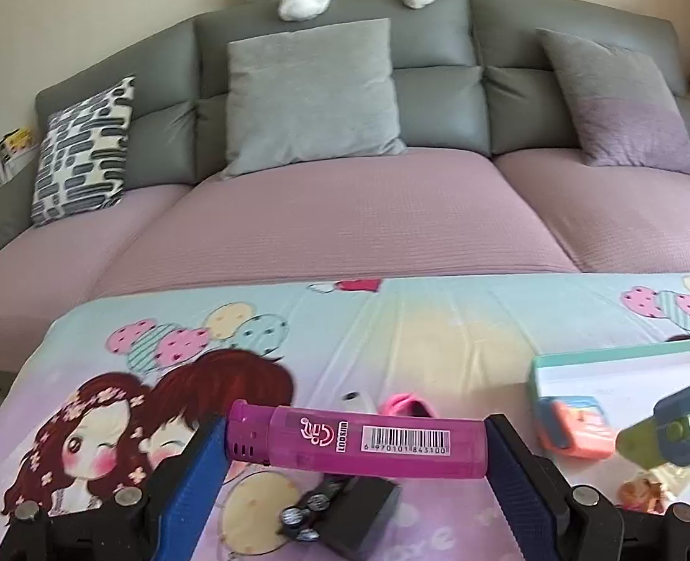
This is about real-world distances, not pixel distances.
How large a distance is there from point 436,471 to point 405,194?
554mm

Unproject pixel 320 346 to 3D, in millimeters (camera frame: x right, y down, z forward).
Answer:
(-22, 60, 345)

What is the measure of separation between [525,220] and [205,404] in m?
0.499

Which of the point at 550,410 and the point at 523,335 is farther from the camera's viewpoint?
the point at 523,335

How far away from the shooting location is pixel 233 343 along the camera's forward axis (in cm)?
35.9

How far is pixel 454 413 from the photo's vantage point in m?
0.271

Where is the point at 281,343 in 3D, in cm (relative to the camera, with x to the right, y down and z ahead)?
(-6.0, 5.9, 35.4)

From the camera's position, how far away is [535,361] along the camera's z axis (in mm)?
262

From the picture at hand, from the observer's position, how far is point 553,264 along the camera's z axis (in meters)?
0.453

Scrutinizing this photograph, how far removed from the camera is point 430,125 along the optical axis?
853 millimetres

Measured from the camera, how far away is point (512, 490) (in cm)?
7.9

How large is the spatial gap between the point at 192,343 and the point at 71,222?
77.5 centimetres

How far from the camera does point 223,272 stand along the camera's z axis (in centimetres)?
50.1

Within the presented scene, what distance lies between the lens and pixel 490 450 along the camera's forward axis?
0.314 ft

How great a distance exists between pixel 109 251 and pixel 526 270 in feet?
2.415

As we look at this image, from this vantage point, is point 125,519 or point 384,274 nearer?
point 125,519

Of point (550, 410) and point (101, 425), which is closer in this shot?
point (550, 410)
